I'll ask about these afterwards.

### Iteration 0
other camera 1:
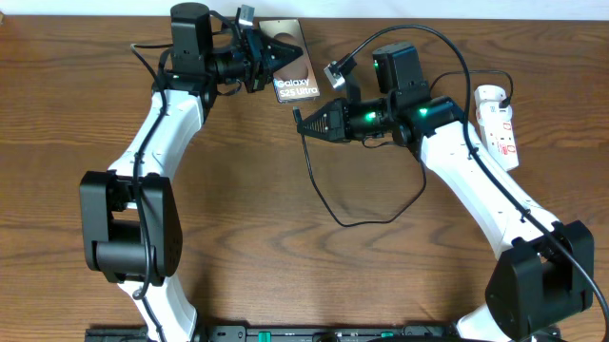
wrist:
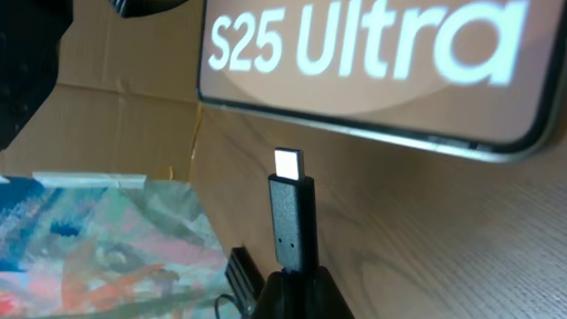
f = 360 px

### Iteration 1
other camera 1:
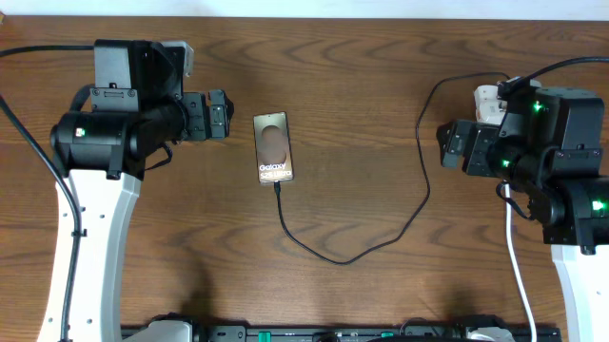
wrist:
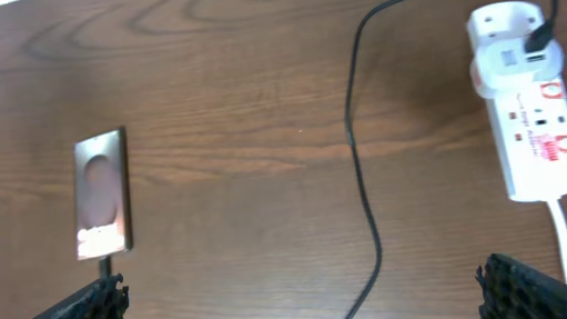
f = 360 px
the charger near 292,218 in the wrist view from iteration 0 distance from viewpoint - 89 mm
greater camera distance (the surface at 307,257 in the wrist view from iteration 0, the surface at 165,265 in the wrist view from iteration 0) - the surface at 165,265 in the wrist view from iteration 0
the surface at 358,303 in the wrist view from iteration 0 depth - 385 mm
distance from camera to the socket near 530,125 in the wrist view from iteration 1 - 335 mm
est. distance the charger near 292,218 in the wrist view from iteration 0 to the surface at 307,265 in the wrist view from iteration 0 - 12 mm
